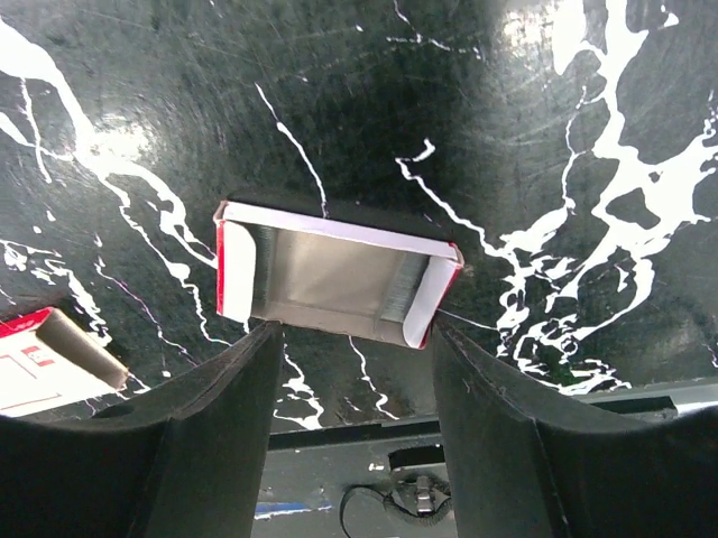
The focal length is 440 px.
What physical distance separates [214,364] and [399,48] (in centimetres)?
8.3

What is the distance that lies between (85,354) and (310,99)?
0.13m

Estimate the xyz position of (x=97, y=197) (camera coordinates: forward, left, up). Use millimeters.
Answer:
(126, 76, 22)

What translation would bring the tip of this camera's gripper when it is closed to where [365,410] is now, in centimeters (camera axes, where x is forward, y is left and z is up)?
(4.3, -0.4, -4.0)

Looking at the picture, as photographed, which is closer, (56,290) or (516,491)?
(516,491)

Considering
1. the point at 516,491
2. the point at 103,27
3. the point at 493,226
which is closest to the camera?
the point at 516,491

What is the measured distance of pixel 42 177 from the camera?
0.12 metres

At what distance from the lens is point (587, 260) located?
135 mm

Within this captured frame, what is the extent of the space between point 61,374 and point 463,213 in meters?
0.16

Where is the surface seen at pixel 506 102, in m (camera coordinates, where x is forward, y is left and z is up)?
(0.105, -0.035, 0.041)

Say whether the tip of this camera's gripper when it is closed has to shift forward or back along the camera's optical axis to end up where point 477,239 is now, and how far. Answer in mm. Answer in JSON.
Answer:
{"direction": "back", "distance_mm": 18}

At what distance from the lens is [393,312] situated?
0.15 m

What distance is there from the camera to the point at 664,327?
0.502 ft

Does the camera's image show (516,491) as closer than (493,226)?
Yes

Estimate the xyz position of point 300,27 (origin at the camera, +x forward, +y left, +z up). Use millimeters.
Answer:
(96, 13, 54)

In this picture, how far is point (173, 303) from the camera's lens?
0.501 ft

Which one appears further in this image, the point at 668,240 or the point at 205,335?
the point at 205,335

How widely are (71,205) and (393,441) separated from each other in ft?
0.56

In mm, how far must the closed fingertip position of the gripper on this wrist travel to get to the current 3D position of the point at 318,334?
18

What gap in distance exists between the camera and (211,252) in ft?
0.45

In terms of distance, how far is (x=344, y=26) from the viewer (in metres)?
0.10

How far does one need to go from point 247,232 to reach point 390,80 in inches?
2.15

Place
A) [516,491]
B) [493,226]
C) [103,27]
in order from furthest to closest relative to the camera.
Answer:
1. [493,226]
2. [103,27]
3. [516,491]

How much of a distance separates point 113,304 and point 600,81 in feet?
0.53

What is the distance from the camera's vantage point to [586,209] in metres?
0.12

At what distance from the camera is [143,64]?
10.2 centimetres

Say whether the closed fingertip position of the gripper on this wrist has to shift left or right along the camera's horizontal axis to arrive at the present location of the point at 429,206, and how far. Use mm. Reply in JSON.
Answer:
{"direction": "right", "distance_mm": 21}
